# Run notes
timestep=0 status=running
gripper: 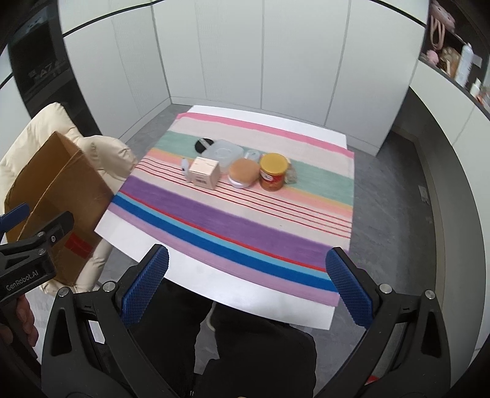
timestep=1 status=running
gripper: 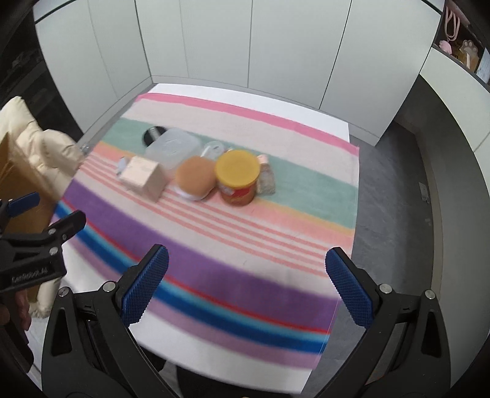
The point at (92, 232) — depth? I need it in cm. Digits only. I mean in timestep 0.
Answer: 35.2
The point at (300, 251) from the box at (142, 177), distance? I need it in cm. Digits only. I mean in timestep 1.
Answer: 24.2
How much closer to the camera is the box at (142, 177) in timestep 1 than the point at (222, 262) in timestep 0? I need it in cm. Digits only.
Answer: 8.4
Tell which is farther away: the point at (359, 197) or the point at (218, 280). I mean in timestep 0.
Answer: point at (359, 197)
